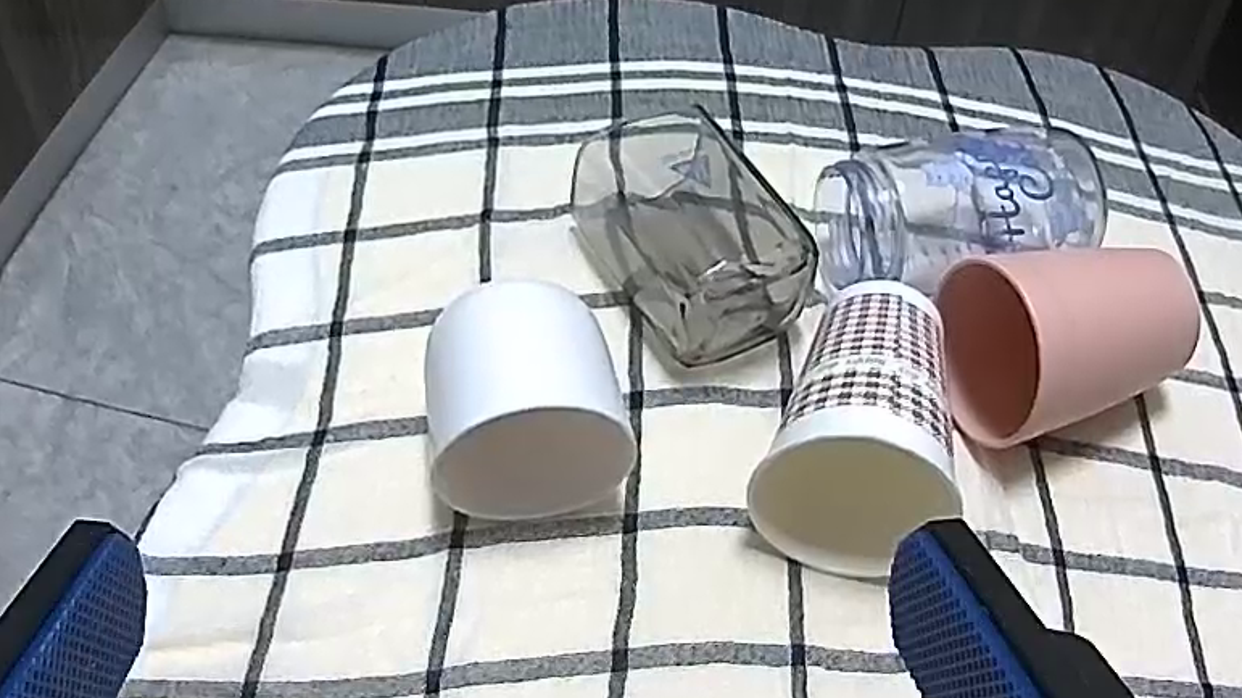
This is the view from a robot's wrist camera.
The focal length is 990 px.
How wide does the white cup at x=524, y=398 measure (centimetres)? 6.3
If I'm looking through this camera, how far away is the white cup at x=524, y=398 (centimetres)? 30.4
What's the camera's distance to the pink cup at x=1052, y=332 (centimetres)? 32.1
